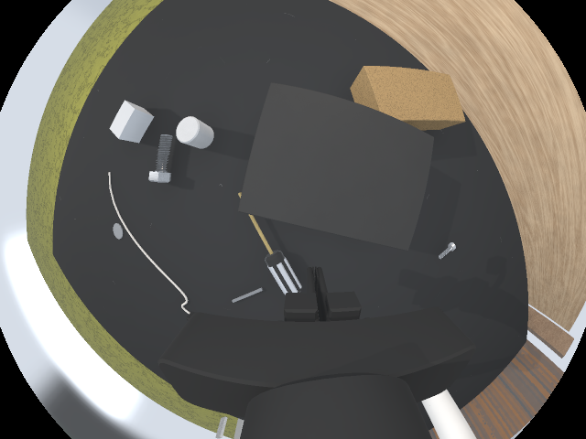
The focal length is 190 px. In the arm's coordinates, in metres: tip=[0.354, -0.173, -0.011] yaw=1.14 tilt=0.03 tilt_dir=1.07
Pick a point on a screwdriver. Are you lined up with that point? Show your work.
Screwdriver: pixel (278, 265)
Going straight down, the gripper lands at: (306, 245)
Gap right in the picture ~ -0.030 m
Gap up in the picture ~ -0.015 m
Picture right, in the arm's axes = (cos(yaw), sin(yaw)) = (cos(1.14), sin(1.14)) = (0.418, 0.909)
Picture up, in the arm's axes = (-sin(yaw), cos(yaw)) = (-0.909, 0.418)
Move = gap right * picture right + gap up * picture up = -0.030 * (0.418, 0.909) + (-0.015) * (-0.909, 0.418) = (0.001, -0.034) m
New position = tip + move = (0.354, -0.173) + (0.001, -0.034) = (0.355, -0.207) m
Length of the move = sqrt(0.001**2 + (-0.034)**2) = 0.034 m
Lined up (within 0.02 m)? 0.034 >= 0.02, so no
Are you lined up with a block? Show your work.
Block: pixel (131, 123)
Going straight down, the gripper lands at: (306, 245)
Gap right in the picture ~ -0.202 m
Gap up in the picture ~ 0.148 m
Picture right, in the arm's axes = (cos(yaw), sin(yaw)) = (cos(1.14), sin(1.14)) = (0.418, 0.909)
Picture up, in the arm's axes = (-sin(yaw), cos(yaw)) = (-0.909, 0.418)
Move = gap right * picture right + gap up * picture up = -0.202 * (0.418, 0.909) + 0.148 * (-0.909, 0.418) = (-0.219, -0.122) m
New position = tip + move = (0.354, -0.173) + (-0.219, -0.122) = (0.135, -0.295) m
Length of the move = sqrt((-0.219)**2 + (-0.122)**2) = 0.251 m
Lined up (within 0.02 m)? 0.251 >= 0.02, so no
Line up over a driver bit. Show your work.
Driver bit: pixel (247, 294)
Going straight down, the gripper lands at: (306, 245)
Gap right in the picture ~ -0.069 m
Gap up in the picture ~ -0.063 m
Picture right, in the arm's axes = (cos(yaw), sin(yaw)) = (cos(1.14), sin(1.14)) = (0.418, 0.909)
Picture up, in the arm's axes = (-sin(yaw), cos(yaw)) = (-0.909, 0.418)
Move = gap right * picture right + gap up * picture up = -0.069 * (0.418, 0.909) + (-0.063) * (-0.909, 0.418) = (0.028, -0.089) m
New position = tip + move = (0.354, -0.173) + (0.028, -0.089) = (0.382, -0.262) m
Length of the move = sqrt(0.028**2 + (-0.089)**2) = 0.093 m
Already lined up (within 0.02 m)? 0.093 >= 0.02, so no
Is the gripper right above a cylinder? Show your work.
Cylinder: pixel (194, 133)
Going straight down, the gripper lands at: (306, 245)
Gap right in the picture ~ -0.105 m
Gap up in the picture ~ 0.116 m
Picture right, in the arm's axes = (cos(yaw), sin(yaw)) = (cos(1.14), sin(1.14)) = (0.418, 0.909)
Picture up, in the arm's axes = (-sin(yaw), cos(yaw)) = (-0.909, 0.418)
Move = gap right * picture right + gap up * picture up = -0.105 * (0.418, 0.909) + 0.116 * (-0.909, 0.418) = (-0.149, -0.047) m
New position = tip + move = (0.354, -0.173) + (-0.149, -0.047) = (0.205, -0.220) m
Length of the move = sqrt((-0.149)**2 + (-0.047)**2) = 0.156 m
Lined up (within 0.02 m)? 0.156 >= 0.02, so no
